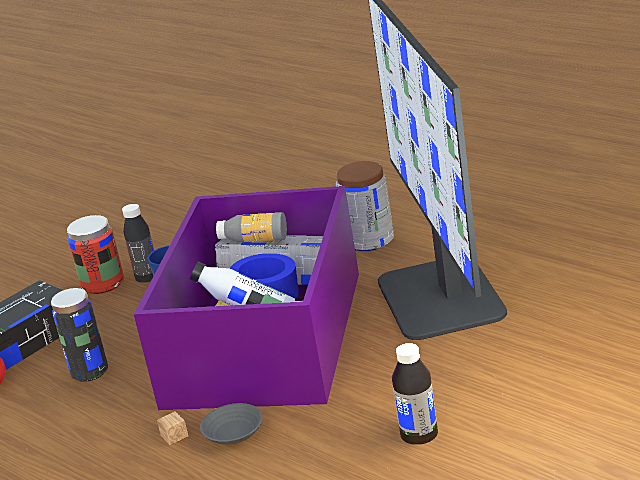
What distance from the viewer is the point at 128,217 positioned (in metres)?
2.211

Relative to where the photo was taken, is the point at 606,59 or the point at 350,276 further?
the point at 606,59

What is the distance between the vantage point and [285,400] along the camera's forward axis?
1849 mm

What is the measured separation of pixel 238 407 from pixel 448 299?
0.406 m

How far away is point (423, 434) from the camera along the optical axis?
1.716 meters

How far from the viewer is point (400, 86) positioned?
6.460ft

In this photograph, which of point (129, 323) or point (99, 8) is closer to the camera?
point (129, 323)

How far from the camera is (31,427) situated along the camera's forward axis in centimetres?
190.5

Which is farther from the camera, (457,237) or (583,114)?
(583,114)

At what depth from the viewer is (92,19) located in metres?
3.814

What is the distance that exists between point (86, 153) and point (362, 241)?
2.944 ft

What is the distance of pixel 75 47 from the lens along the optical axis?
3.587 metres

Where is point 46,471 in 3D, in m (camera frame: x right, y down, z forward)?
(-0.391, 0.331, 1.799)

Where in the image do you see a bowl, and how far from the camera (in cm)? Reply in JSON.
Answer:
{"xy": [231, 423], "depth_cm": 182.8}

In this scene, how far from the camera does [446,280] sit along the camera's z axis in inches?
79.22

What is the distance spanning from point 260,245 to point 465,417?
49.7 centimetres

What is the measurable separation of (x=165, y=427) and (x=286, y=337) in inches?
8.49

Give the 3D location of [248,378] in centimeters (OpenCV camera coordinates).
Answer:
(-10.5, 20.3, 184.0)

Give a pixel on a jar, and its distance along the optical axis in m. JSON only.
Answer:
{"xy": [367, 204], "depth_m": 2.190}
